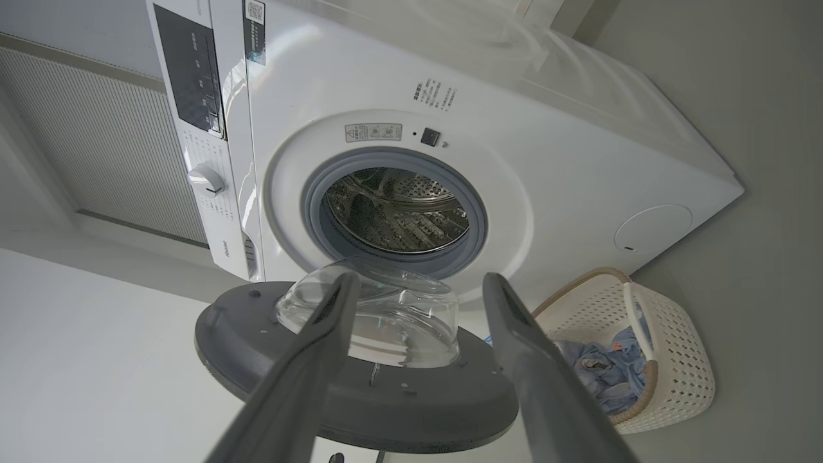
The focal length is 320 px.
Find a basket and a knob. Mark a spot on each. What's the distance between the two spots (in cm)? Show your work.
Basket: pixel (587, 312), depth ~ 59.6 cm
Knob: pixel (204, 179), depth ~ 50.5 cm
Gap in the image plane ~ 70.3 cm
Depth gap = 59.6 - 50.5 = 9.1 cm
Straight-line distance = sqrt(gap in the image plane**2 + depth gap**2) = sqrt(70.3**2 + 9.1**2) = 70.9 cm
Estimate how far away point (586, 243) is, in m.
0.522
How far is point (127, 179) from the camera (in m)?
1.593
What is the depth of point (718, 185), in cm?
41.7
